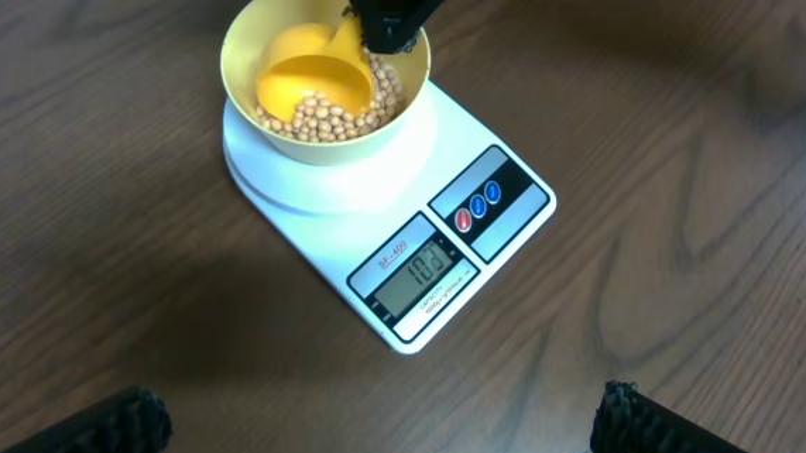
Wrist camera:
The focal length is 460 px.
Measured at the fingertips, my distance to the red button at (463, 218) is 0.217m.
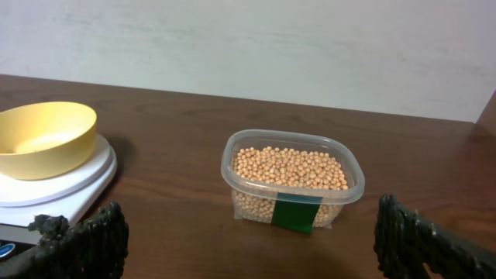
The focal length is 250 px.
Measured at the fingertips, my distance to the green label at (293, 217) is 0.201m.
